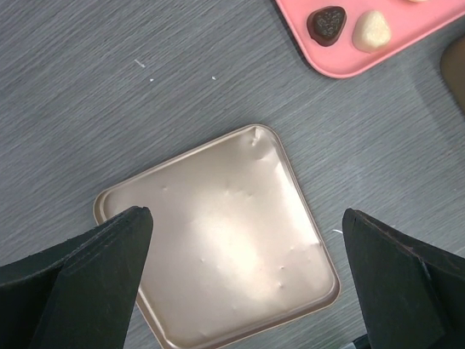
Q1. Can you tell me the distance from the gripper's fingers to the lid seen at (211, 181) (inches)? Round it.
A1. ~6 inches

